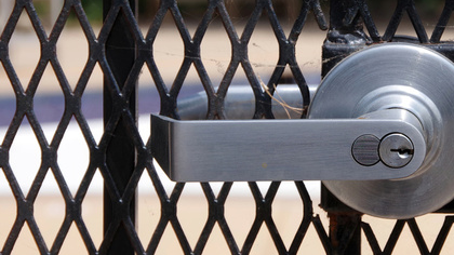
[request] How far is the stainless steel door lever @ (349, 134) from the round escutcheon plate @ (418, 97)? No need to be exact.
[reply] 5 cm.
